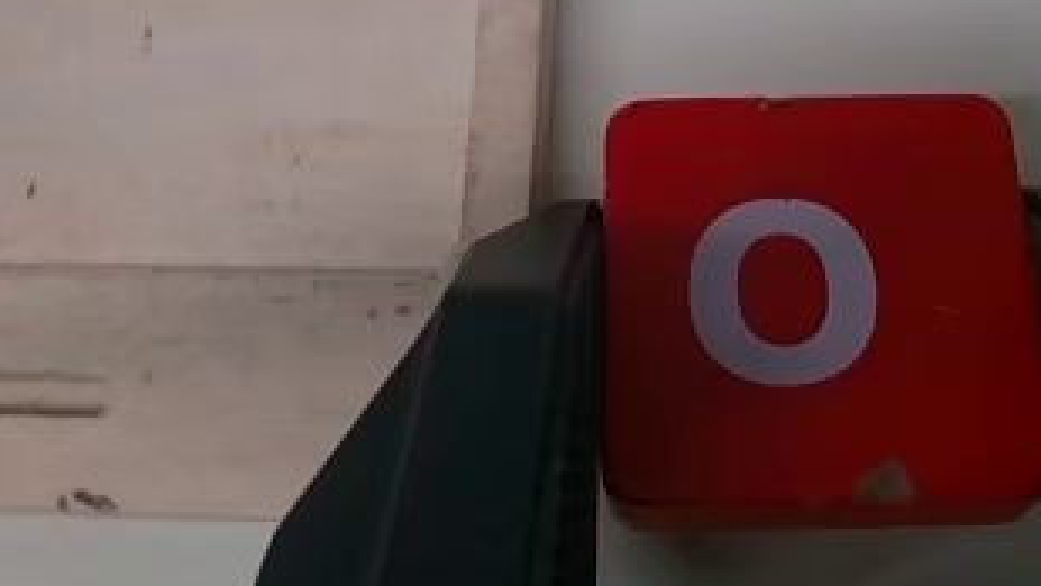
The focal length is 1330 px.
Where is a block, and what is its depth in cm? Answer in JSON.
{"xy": [830, 362], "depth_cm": 8.9}
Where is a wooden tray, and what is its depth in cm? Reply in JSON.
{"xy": [193, 85], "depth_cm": 11.1}
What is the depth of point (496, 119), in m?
0.107
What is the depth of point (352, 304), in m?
0.104
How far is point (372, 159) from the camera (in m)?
0.108
